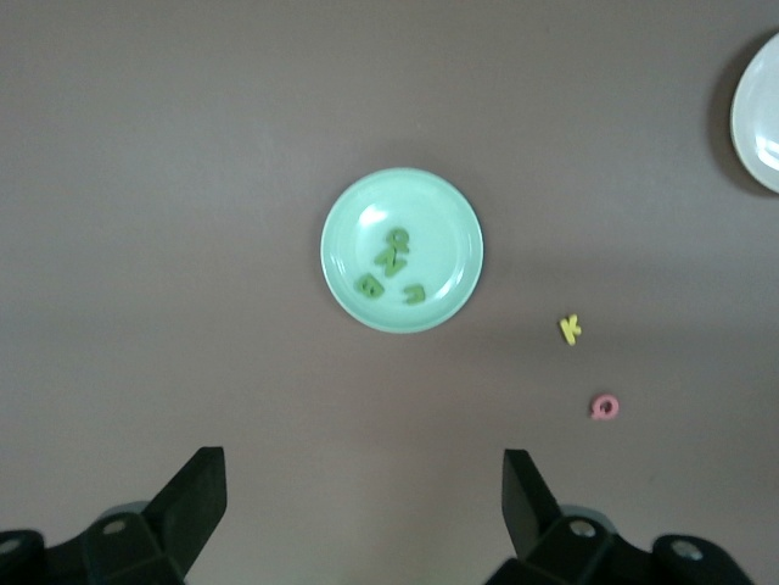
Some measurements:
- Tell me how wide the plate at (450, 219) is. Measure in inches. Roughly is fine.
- About 8 in
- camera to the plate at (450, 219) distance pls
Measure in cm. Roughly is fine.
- About 59 cm
